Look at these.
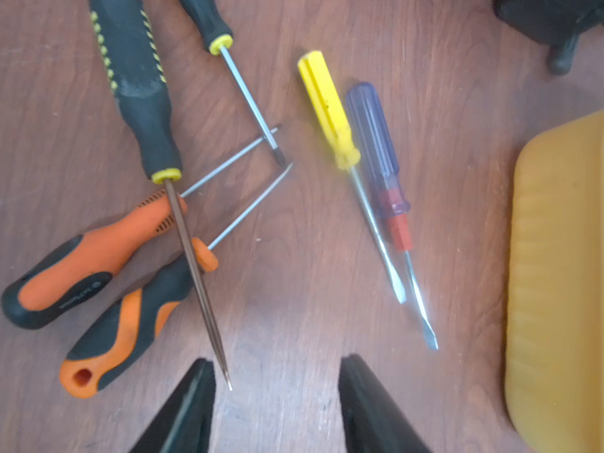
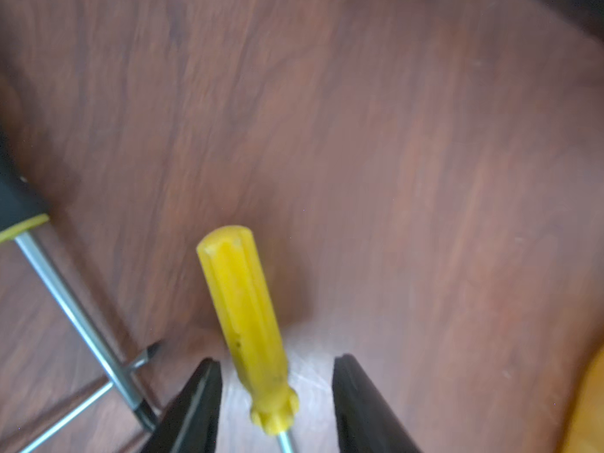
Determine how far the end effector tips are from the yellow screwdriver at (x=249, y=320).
About 1.8 cm.

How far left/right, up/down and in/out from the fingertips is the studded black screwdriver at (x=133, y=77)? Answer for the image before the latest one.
Left 6.7 cm, up 7.5 cm, forward 8.1 cm.

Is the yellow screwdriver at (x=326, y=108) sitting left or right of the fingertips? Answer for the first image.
Right.

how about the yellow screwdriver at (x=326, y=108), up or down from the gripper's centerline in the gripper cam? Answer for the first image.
Up.

